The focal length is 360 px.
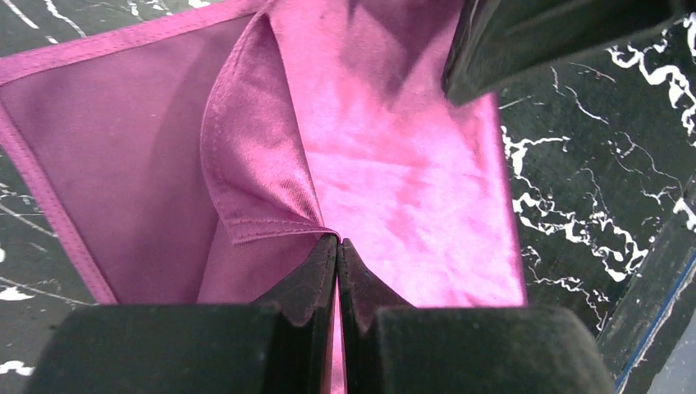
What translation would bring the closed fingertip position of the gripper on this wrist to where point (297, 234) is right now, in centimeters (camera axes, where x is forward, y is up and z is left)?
(3.4, 0.0, 2.0)

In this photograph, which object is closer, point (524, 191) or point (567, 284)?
point (524, 191)

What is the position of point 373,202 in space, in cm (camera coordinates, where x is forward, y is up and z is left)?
(21.2, -0.1, -1.9)

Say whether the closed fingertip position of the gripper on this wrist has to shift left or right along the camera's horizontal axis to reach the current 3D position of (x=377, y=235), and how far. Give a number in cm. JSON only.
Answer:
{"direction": "right", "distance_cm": 2.5}

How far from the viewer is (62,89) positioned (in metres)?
0.150

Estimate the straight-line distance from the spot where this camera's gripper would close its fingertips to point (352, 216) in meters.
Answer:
0.061

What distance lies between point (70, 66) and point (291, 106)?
0.316 ft

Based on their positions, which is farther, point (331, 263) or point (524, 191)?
point (524, 191)

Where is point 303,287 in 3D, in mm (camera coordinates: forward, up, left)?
(90, -22, 10)

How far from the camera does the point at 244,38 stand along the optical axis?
0.167 meters

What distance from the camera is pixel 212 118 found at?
16.8cm

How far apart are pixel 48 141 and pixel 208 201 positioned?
71 millimetres

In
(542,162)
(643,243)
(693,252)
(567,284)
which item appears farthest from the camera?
(693,252)

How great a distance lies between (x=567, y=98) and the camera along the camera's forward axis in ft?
0.810

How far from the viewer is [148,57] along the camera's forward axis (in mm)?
157

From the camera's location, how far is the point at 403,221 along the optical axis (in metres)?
0.221

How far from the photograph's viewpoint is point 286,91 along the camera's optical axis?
0.181 metres

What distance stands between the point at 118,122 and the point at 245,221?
0.238 feet

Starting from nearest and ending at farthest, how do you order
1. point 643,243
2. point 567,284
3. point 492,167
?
point 492,167, point 567,284, point 643,243

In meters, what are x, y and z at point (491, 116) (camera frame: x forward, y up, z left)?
(0.224, 0.054, -0.095)

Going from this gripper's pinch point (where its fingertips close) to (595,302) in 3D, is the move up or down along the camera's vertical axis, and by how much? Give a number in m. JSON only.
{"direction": "down", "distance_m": 0.073}

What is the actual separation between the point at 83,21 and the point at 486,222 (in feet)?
0.804

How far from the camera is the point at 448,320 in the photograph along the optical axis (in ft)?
0.108

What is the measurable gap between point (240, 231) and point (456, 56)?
0.128 meters

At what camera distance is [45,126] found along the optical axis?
150 millimetres

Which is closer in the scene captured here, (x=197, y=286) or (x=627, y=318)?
(x=197, y=286)

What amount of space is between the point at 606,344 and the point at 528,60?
325 mm
